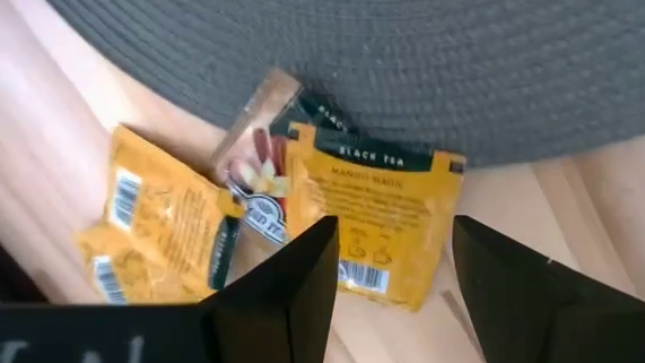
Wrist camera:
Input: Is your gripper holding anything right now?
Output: No, the gripper's fingers are open and nothing is held between them.
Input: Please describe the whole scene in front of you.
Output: Several tea packets, mostly yellow with dark green bands, lie on a light wooden surface. A dark grey, woven-looking item with a curved edge covers the top of the view. Black gripper fingers reach in from the bottom.
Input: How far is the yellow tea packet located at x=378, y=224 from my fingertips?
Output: Approximately 3.5 cm.
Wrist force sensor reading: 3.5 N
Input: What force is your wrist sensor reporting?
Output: 3.5 N
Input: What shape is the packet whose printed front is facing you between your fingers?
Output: It is roughly square and flat.
